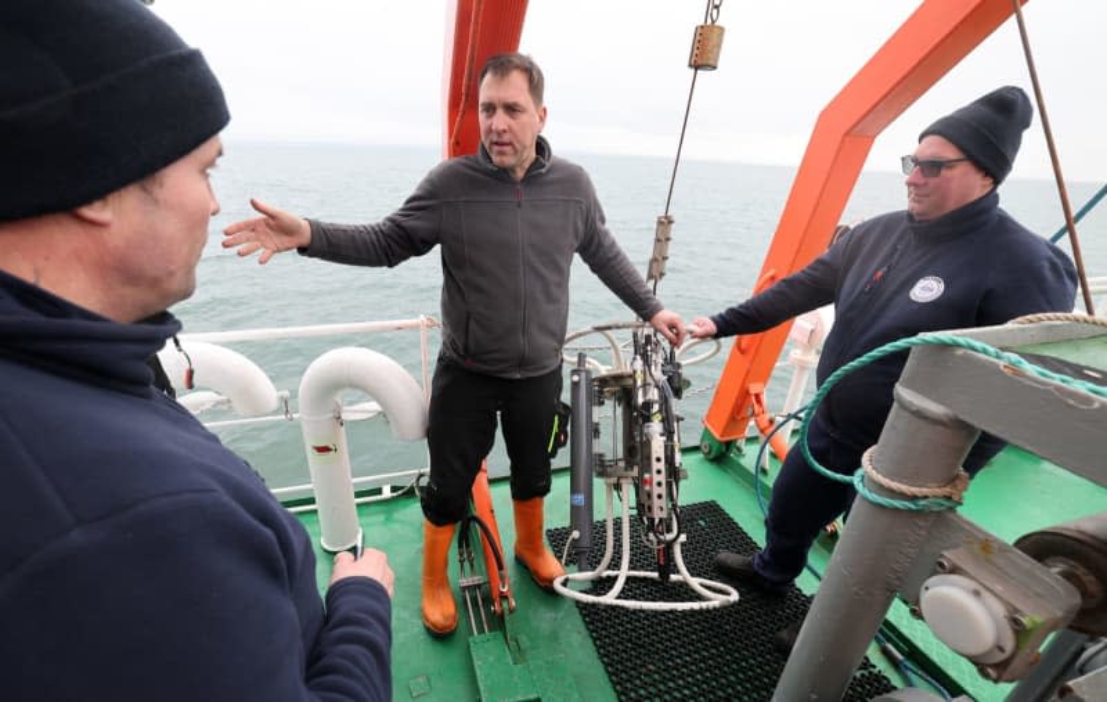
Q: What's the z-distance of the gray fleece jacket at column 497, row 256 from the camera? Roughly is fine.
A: Depth: 185 cm.
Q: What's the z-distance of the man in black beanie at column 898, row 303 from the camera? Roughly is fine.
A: Depth: 171 cm.
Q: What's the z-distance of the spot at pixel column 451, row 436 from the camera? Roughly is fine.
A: Depth: 200 cm.
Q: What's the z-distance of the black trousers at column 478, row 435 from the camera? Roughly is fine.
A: Depth: 203 cm.
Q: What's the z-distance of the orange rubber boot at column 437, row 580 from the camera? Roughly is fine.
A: Depth: 217 cm.
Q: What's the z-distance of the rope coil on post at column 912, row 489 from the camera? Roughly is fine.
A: Depth: 93 cm.
